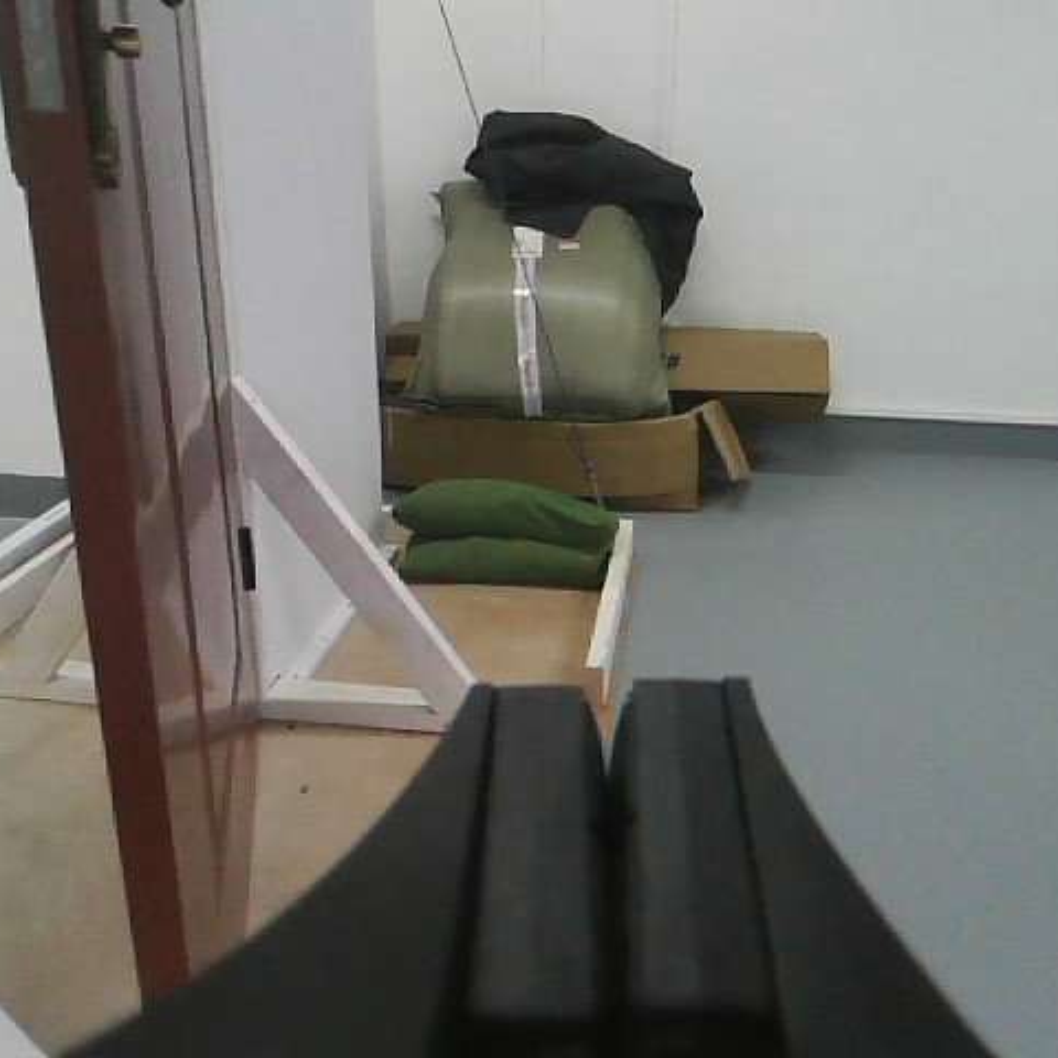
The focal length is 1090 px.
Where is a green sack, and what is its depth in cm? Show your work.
Location: (459, 505)
Edge pixels: (400, 502), (615, 521)
Span in pixels = √((615 − 400)² + (521 − 502)²) = 216 px
True span ≈ 45.0 cm
Depth = focal length × true span / span in pixels = 1090 × 45.0 / 216 = 227.1 cm
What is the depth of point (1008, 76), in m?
2.823
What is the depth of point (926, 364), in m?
3.123
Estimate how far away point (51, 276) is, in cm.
69.9
